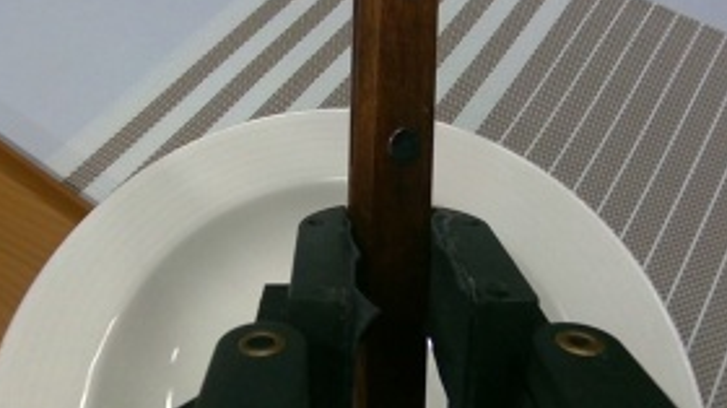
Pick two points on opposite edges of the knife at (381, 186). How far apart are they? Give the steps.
Physical span ≈ 1.3 cm
Edge pixels: (350, 185), (430, 188)
Apparent span = √((430 − 350)² + (188 − 185)²) = 80 px
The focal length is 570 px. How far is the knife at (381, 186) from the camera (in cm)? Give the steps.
Distance from the camera = focal length × physical span / apparent span = 570 × 1.3 / 80 = 9.3 cm
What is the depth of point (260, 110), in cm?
26.5
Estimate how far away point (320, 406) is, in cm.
7.4
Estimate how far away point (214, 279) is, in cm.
20.5
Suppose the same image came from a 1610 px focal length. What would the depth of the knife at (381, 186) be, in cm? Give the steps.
Distance from the camera = focal length × physical span / apparent span = 1610 × 1.3 / 80 = 26.2 cm
